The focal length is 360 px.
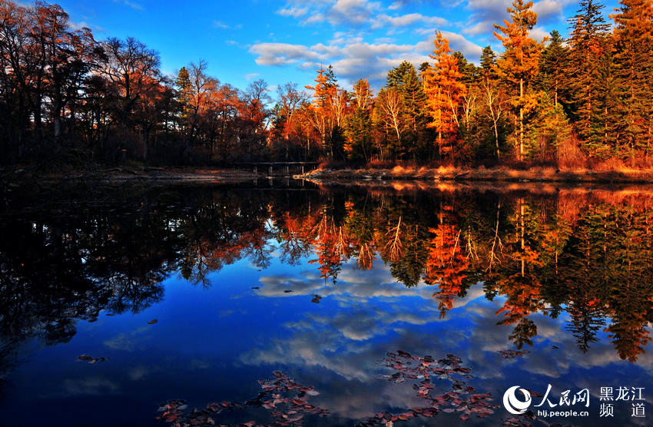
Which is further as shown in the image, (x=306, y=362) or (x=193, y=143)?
(x=193, y=143)

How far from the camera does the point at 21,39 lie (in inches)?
1358

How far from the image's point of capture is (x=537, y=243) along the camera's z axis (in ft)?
37.2

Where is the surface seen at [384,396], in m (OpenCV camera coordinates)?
(0.64, 2.02, 3.97)

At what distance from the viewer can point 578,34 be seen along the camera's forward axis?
50500 millimetres

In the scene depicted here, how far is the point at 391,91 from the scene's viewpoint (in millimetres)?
58375

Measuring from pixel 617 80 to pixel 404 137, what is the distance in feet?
83.2

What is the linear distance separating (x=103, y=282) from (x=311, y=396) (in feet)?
20.9

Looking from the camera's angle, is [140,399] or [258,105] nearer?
[140,399]

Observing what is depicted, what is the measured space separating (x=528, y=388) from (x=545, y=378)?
369 millimetres

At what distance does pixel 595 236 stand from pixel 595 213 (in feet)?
19.5

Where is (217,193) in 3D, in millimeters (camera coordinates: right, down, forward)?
(-9356, -1686, 30953)

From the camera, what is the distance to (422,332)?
18.3 feet

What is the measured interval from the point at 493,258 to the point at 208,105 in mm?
60090

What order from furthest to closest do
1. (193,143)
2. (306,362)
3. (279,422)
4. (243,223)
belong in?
(193,143) > (243,223) > (306,362) > (279,422)

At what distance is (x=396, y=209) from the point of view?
64.7ft

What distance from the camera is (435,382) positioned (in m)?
4.23

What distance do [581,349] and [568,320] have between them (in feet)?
3.48

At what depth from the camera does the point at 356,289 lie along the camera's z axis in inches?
305

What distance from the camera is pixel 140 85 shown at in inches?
1940

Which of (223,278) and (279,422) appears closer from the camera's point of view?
(279,422)

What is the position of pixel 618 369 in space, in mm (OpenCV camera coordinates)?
(3645, 1949, 4484)

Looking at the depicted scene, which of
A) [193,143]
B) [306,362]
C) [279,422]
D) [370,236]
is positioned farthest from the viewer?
[193,143]
